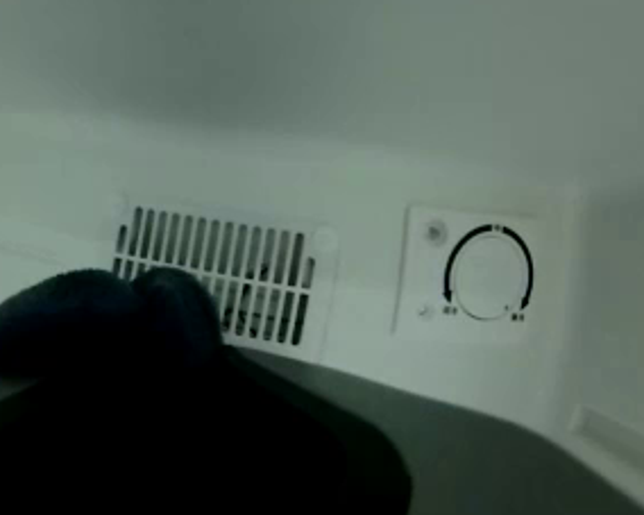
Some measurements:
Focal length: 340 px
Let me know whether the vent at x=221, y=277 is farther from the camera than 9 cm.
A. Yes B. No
A.
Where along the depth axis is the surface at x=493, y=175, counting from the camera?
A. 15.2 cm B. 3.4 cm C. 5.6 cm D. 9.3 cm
A.
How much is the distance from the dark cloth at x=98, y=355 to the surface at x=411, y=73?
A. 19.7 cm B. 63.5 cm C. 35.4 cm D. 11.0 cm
D.
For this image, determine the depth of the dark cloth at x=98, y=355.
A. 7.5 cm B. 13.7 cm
A.
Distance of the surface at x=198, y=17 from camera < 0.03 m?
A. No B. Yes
A.
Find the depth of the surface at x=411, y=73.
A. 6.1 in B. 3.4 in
B.
